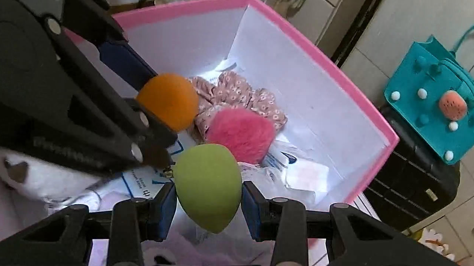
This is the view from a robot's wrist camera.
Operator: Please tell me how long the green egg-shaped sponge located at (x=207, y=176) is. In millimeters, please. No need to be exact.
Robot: 50
